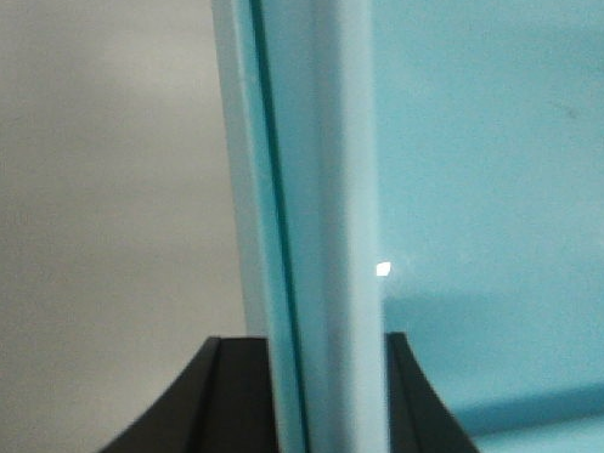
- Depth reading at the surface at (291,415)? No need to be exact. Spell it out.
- eight centimetres
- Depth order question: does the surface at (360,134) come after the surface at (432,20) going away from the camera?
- nope
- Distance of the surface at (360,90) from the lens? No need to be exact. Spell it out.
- seven centimetres
